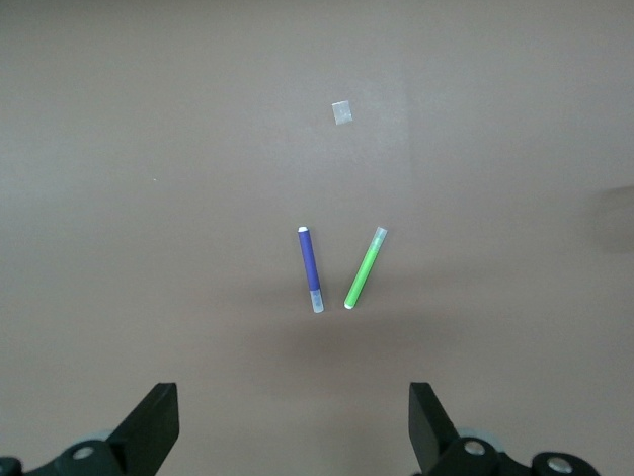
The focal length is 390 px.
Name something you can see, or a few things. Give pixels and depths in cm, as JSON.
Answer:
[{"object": "purple pen", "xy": [309, 269], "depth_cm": 59.0}]

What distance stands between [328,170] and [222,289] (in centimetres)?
24.7

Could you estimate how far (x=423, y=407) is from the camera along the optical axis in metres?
0.127

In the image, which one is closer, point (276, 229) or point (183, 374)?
point (276, 229)

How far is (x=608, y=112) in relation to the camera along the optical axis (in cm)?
52.1

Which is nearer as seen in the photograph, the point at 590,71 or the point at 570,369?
the point at 590,71

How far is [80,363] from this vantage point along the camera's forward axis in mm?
663

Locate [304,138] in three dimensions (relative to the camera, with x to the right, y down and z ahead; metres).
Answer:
(-0.018, -0.143, 0.567)

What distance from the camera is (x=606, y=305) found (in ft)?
1.836

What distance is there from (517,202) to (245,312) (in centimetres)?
43.4

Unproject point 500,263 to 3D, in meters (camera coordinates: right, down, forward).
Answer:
(0.267, 0.038, 0.566)

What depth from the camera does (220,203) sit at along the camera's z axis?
594 mm

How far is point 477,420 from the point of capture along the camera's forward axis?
602 millimetres

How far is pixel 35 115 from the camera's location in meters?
0.603

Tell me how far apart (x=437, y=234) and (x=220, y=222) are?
0.323 m

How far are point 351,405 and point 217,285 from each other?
28.8 centimetres

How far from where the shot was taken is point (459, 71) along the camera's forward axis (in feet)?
1.742
